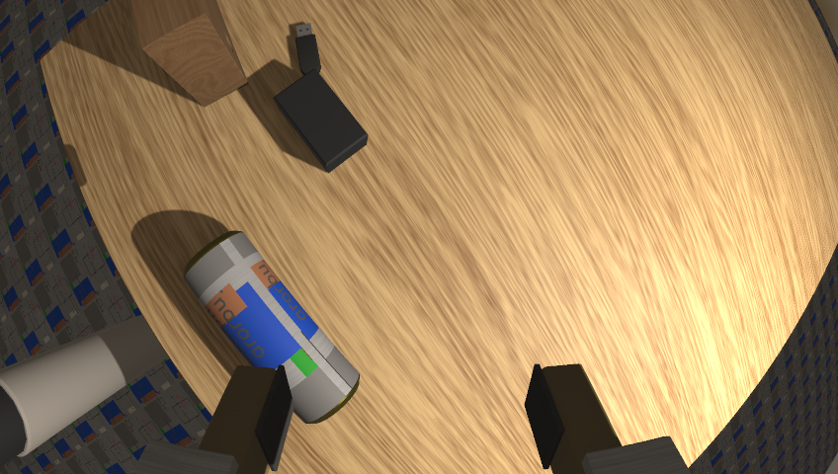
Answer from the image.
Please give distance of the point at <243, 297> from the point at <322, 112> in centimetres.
13
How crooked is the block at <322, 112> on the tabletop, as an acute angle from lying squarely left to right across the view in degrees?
52
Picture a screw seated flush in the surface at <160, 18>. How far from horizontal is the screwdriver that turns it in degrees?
90
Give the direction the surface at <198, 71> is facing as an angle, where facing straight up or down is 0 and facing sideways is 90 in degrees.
90
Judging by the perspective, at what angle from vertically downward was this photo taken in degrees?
10
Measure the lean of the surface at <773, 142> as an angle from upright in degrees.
90
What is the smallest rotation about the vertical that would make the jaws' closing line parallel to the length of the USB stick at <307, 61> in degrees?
77
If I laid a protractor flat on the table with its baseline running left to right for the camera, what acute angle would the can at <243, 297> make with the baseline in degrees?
51
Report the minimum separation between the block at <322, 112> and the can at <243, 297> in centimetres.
7
